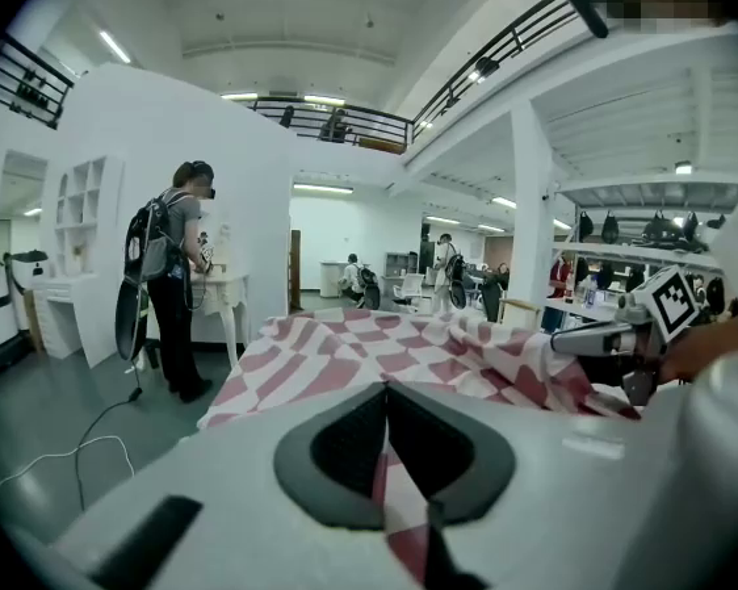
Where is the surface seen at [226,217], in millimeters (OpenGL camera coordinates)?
(-1237, 658, -1446)

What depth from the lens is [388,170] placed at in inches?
128.00

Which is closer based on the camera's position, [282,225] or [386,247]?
[282,225]

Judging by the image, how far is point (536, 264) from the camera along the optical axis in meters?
1.169

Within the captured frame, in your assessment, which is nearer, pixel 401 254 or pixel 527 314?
pixel 527 314

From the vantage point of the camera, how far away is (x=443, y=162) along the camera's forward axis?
2414 millimetres

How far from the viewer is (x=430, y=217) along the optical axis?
454.5cm

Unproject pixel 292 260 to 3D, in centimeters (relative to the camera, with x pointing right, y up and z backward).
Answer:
(-123.0, 54.1, -304.2)

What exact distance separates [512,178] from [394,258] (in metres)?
3.008

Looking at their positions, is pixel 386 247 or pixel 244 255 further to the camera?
pixel 386 247

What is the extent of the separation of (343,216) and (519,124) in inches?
143.08

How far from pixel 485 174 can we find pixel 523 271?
8.959 ft

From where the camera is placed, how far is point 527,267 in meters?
1.233

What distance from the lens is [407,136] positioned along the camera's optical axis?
3.148m

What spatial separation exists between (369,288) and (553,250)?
2535 millimetres

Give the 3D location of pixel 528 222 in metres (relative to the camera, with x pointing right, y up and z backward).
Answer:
(1.200, 0.540, -1.187)

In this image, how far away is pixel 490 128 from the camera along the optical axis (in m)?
1.434

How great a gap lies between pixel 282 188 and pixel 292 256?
1.561 metres

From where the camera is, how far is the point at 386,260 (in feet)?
15.142

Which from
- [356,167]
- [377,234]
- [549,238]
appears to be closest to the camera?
[549,238]

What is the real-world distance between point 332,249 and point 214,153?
3.060 metres

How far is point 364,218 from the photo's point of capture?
14.173ft

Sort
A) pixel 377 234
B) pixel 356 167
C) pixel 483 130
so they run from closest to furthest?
1. pixel 483 130
2. pixel 356 167
3. pixel 377 234
